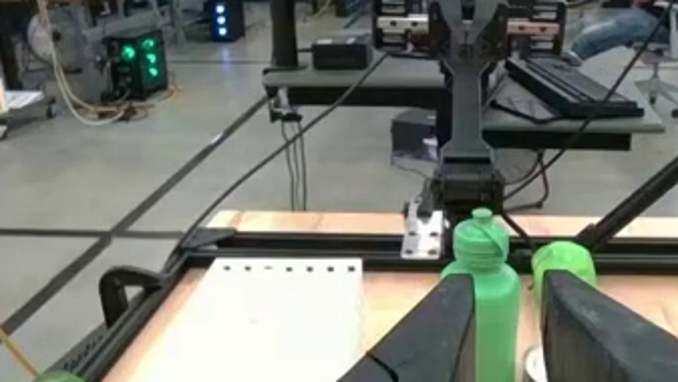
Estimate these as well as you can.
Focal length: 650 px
[INFO] the spot at column 15, row 21 camera depth: 4.6 metres
[INFO] farther item, the spot at column 33, row 155 vs the spot at column 604, row 139: the spot at column 33, row 155
[INFO] depth to the spot at column 375, row 133: 3.9 metres
[INFO] estimated depth of the spot at column 37, row 350: 2.2 metres
